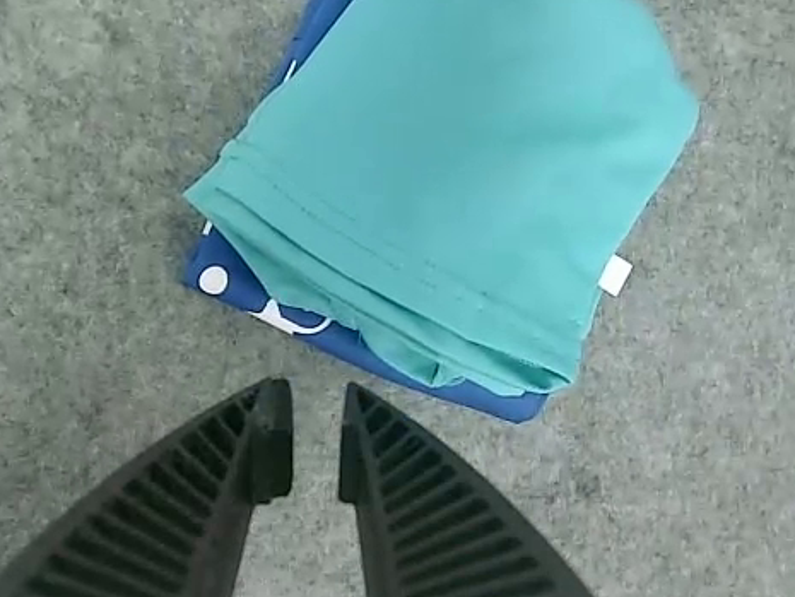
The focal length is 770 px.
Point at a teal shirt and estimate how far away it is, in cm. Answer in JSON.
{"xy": [465, 125], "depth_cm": 27.8}
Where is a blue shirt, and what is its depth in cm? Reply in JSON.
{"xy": [245, 269], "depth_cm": 27.4}
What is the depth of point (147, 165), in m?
0.280
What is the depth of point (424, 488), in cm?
10.2
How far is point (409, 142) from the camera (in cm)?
27.2
